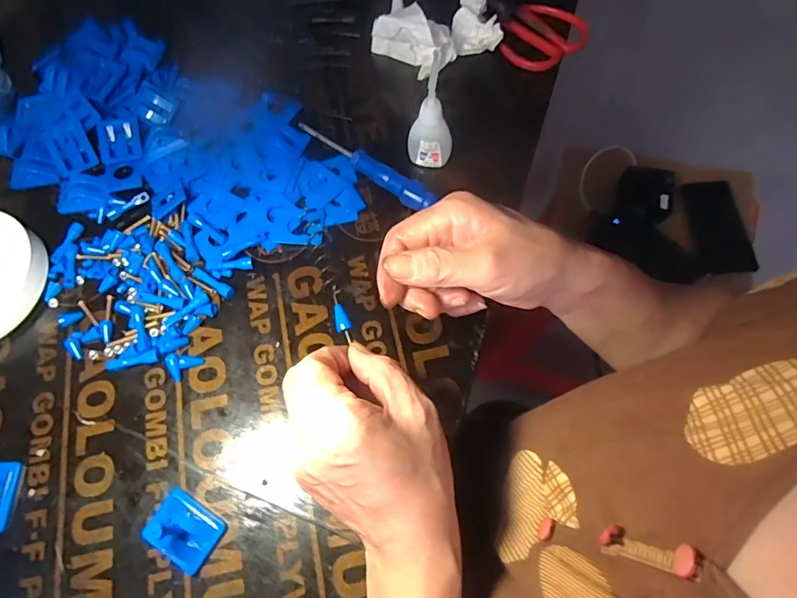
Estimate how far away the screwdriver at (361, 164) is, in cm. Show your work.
Opposite edges: (300, 122), (425, 209)
Physical size across the line of sight ~ 12.9 cm
Size in pixels = sqrt((425 - 300)**2 + (209 - 122)**2) = 152 px
Focal length ~ 480 px
Depth = focal length * physical size / size in pixels = 480 * 12.9 / 152 = 40.7 cm
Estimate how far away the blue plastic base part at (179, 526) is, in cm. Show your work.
Opposite edges: (154, 511), (211, 554)
Physical size across the line of sight ~ 4.3 cm
Size in pixels = sqrt((211 - 154)**2 + (554 - 511)**2) = 71 px
Depth = focal length * physical size / size in pixels = 480 * 4.3 / 71 = 29.1 cm
